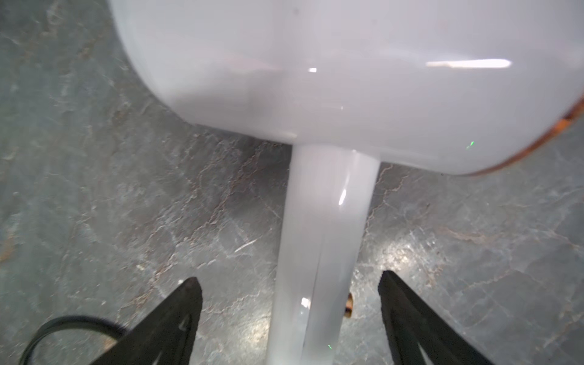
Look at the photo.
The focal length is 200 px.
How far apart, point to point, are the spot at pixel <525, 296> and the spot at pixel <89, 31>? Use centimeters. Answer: It comes to 28.5 cm.
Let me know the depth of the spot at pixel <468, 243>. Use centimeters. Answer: Approximately 11.0 cm.
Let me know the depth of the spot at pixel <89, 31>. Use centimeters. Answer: 12.3 cm.
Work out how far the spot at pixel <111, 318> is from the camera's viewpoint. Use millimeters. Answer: Roughly 145 mm.
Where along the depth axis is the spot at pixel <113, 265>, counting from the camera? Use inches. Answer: I'd say 5.5 in.
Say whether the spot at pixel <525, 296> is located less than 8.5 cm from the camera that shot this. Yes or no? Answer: no
